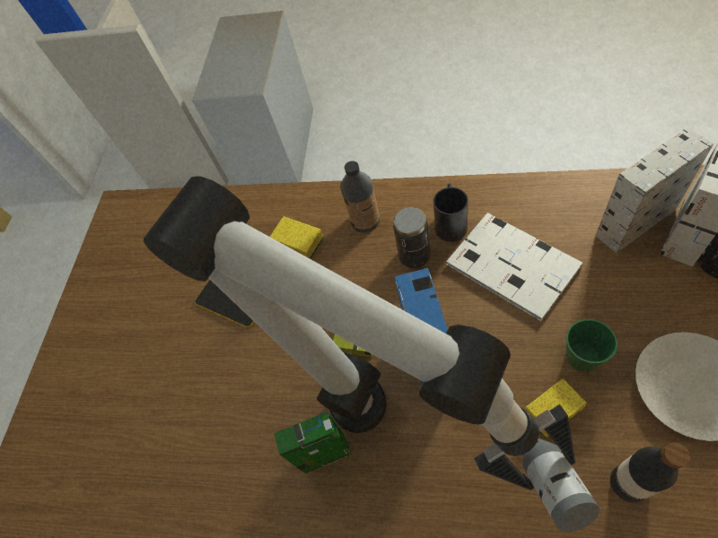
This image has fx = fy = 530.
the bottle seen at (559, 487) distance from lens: 73 centimetres.
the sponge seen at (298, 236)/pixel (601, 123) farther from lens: Pixel (601, 123).
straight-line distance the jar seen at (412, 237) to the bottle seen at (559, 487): 52 centimetres.
